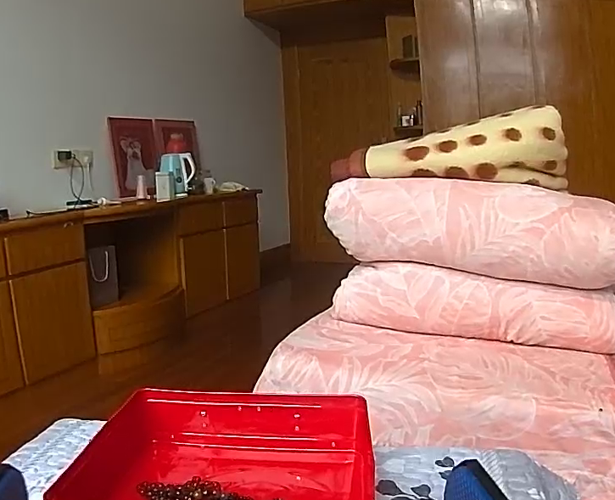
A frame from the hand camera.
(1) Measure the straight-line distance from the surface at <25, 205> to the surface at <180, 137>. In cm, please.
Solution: 119.1
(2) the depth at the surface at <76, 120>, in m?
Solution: 2.414
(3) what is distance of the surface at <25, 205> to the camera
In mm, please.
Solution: 2138
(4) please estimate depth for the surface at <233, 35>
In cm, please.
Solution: 370.1
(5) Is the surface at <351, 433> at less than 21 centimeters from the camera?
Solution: no
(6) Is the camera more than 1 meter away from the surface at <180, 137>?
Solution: yes
